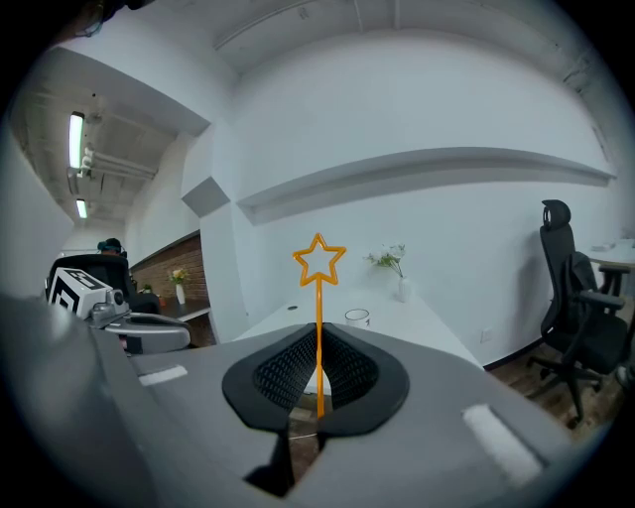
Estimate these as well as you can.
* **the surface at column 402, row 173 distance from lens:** 735 millimetres
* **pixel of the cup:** column 356, row 318
